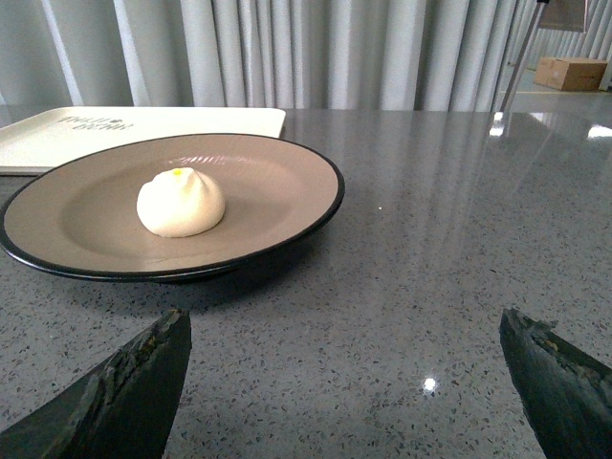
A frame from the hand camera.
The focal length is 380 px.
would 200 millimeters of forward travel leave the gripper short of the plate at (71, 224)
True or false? false
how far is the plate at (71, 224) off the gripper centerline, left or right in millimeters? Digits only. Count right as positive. -162
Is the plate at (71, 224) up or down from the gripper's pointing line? down
